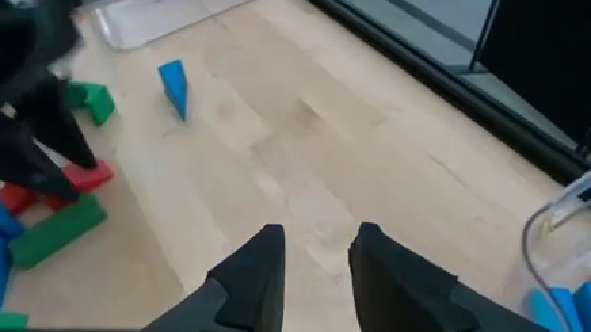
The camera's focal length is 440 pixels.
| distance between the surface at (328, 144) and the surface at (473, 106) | 5 inches |
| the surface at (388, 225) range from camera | 14 inches |
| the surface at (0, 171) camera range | 11 inches |
